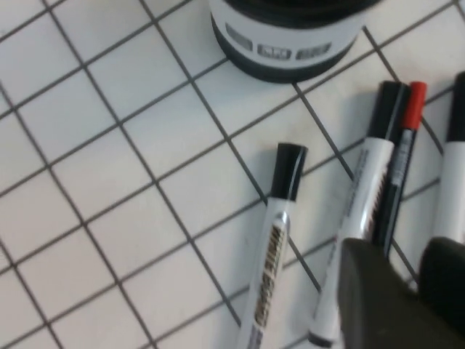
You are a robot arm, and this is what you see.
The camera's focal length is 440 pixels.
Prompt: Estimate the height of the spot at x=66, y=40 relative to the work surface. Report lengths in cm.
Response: Its height is 0.0 cm.

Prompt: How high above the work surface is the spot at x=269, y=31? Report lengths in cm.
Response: It's 7.3 cm up.

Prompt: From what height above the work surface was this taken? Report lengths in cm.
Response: It's 25.2 cm up.

